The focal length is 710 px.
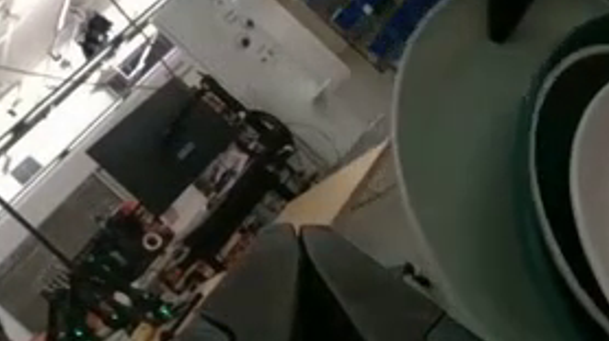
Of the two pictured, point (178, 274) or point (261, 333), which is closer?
point (261, 333)

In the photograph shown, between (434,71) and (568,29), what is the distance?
0.108m

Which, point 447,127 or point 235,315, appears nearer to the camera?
point 235,315

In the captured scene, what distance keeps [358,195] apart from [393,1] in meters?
2.962

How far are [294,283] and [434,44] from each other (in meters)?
0.374

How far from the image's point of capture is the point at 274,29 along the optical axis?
4.639m

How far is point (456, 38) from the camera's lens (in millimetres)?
448

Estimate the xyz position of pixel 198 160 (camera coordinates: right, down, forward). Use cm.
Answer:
(-46.7, -4.4, 306.8)

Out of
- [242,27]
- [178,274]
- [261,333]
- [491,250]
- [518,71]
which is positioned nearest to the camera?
[261,333]

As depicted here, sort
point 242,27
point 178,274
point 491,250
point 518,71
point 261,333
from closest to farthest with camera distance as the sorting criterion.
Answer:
point 261,333, point 491,250, point 518,71, point 178,274, point 242,27

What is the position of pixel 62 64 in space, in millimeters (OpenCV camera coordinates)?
(-1620, -708, 4582)

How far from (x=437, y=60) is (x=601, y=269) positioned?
151mm

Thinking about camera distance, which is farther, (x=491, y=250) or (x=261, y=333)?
(x=491, y=250)

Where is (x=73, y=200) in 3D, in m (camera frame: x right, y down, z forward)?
(-1.118, 0.143, 3.348)

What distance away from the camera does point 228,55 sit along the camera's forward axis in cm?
450.2

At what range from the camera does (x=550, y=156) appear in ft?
1.327

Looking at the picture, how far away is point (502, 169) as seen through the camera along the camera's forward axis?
0.419 m

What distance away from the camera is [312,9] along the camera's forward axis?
471.4 centimetres

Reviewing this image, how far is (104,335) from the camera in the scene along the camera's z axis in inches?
107.74

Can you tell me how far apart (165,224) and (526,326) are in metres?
2.708

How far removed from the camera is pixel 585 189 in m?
0.378

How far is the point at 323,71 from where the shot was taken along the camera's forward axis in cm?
462.6

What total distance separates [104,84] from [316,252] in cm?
453.0
